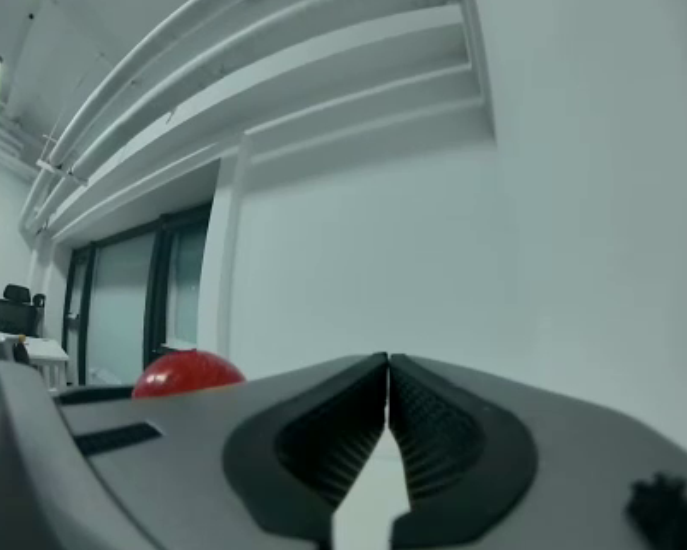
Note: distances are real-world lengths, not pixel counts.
Input: Please determine how far apart the spot at x=383, y=127 and the spot at x=368, y=274 are. Roughly is fine. Reply in plain English.
Output: The actual distance between the spot at x=383, y=127 and the spot at x=368, y=274 is close to 481 mm.
Input: For the log: distance between the spot at x=446, y=349 and the spot at x=383, y=262? Roughly is fine. Reply in plain English.
Output: The spot at x=446, y=349 and the spot at x=383, y=262 are 270 mm apart.
Input: Let me check the distance from the spot at x=628, y=157 to the spot at x=238, y=120. Roughly is fine. Reply in plain English.
Output: Measured in 3D, the distance from the spot at x=628, y=157 to the spot at x=238, y=120 is 1333 mm.
Input: Let me know the depth of the spot at x=368, y=274. Roughly is fine. Reply in plain English.
Output: The camera sees the spot at x=368, y=274 at a depth of 689 mm.
